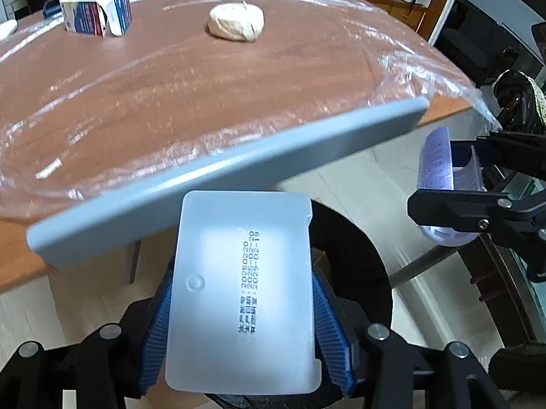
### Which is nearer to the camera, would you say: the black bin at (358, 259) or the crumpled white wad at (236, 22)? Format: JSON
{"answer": "crumpled white wad"}

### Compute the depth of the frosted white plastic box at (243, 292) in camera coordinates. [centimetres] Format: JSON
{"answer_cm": 9.8}

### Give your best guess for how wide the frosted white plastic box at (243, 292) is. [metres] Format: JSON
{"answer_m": 0.051}

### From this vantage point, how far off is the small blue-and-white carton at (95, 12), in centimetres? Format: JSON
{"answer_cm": 21.6}

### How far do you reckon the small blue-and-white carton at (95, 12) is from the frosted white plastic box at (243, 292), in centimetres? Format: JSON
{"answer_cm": 29.9}

